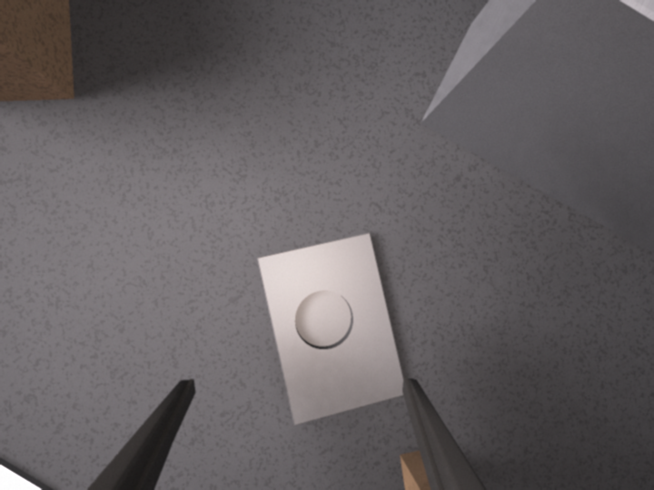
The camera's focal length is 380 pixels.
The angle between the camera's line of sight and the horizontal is 84 deg.
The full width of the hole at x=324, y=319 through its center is 23 mm.
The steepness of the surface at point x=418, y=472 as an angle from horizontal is 90 deg.
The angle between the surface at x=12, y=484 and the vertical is 90 deg.
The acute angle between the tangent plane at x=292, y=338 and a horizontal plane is 0 deg.
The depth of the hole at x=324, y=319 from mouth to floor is 6 mm.
